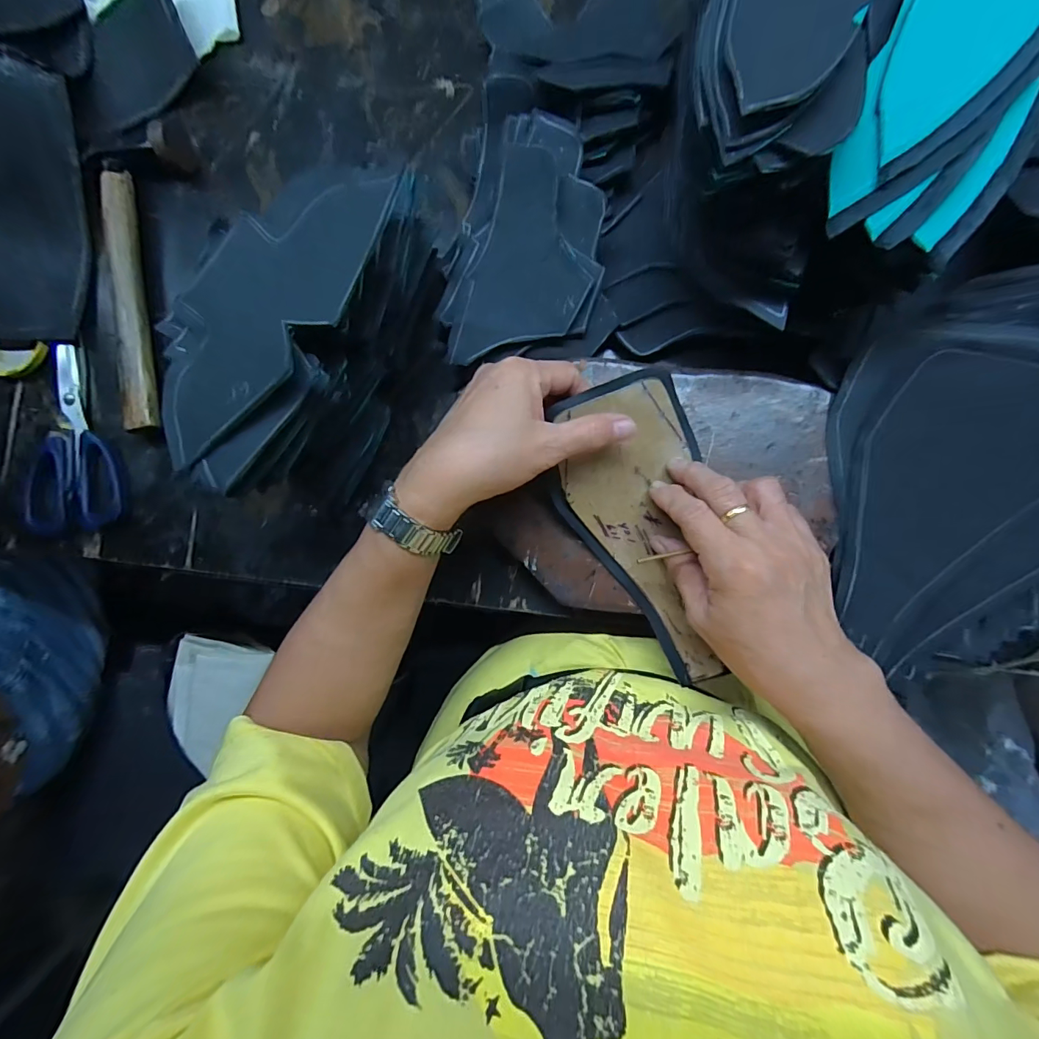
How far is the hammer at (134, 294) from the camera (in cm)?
36.3
